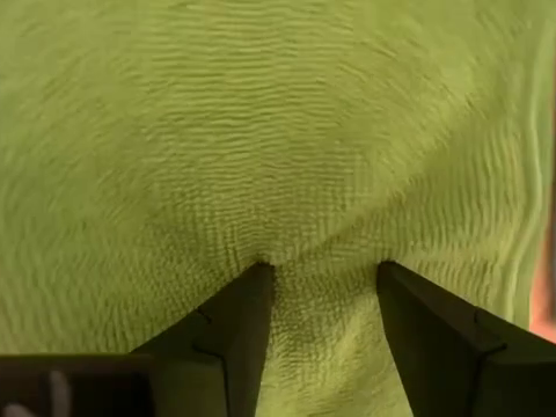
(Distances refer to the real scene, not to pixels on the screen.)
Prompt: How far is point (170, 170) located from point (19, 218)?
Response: 1.5 inches

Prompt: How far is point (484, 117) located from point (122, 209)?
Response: 4.1 inches

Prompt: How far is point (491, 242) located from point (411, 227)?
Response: 1.1 inches

